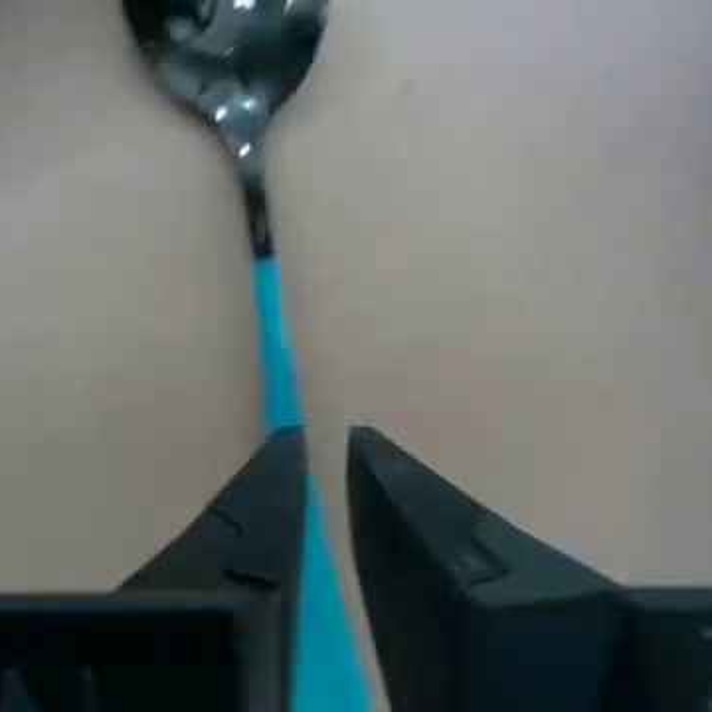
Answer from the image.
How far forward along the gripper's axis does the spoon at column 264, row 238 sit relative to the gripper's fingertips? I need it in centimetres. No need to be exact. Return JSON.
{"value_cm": 4}

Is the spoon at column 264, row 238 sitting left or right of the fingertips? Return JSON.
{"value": "left"}

